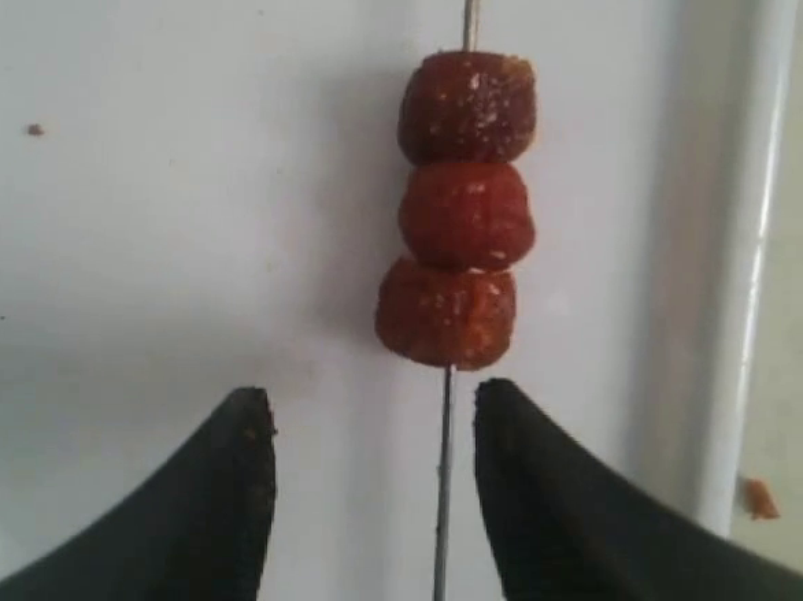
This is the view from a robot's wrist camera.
In the end effector's frame, what displacement reaches the metal skewer at x=439, y=549 (centimeters)? Right 1.6 cm, down 4.5 cm, forward 1.9 cm.
With respect to the gripper, is the crumb at x=758, y=501 located on the left or on the right? Right.
How far into the scene is the crumb at x=758, y=501, counting from the camera (centimeters)? 14.4 cm.
In the wrist-mounted camera's picture, how far above or below the tool's aim does the crumb at x=758, y=501 appear (centimeters)? Down 2.7 cm.
